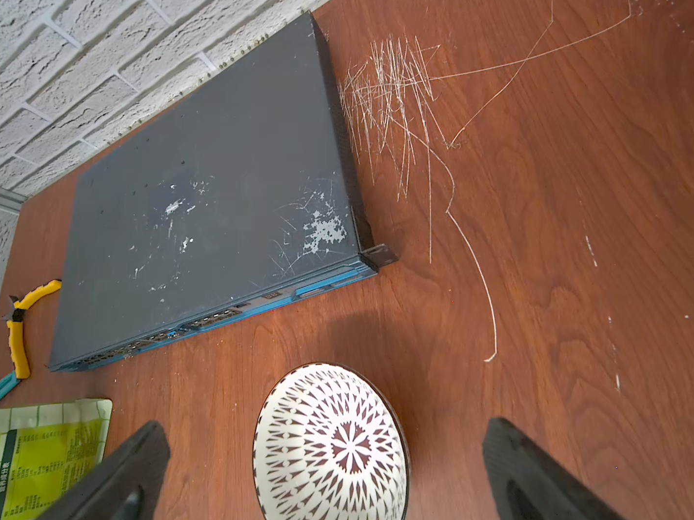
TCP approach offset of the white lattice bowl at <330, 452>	101 millimeters.
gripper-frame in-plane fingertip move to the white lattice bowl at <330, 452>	4 millimeters to the left; 154 millimeters down.
